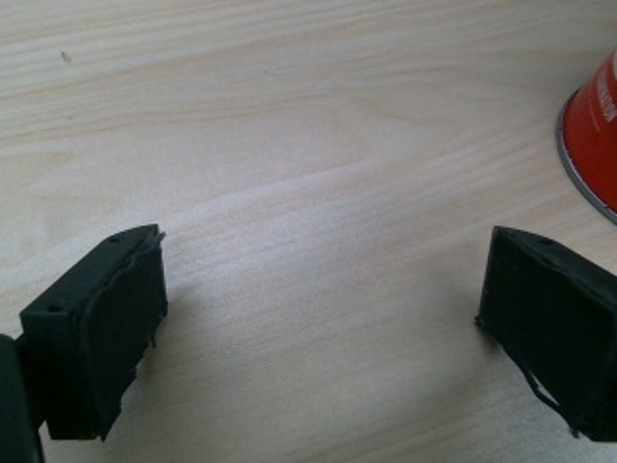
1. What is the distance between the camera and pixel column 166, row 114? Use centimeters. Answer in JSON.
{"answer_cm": 13.3}
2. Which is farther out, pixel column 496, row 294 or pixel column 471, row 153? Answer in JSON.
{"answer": "pixel column 471, row 153"}
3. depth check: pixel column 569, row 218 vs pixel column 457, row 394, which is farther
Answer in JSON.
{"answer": "pixel column 569, row 218"}
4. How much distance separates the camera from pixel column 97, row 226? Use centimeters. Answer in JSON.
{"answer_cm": 11.3}
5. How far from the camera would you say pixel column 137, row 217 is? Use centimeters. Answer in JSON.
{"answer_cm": 11.5}
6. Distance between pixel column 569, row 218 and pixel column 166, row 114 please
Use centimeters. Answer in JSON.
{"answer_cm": 12.4}
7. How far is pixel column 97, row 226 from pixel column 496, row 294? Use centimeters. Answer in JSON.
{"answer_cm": 10.1}
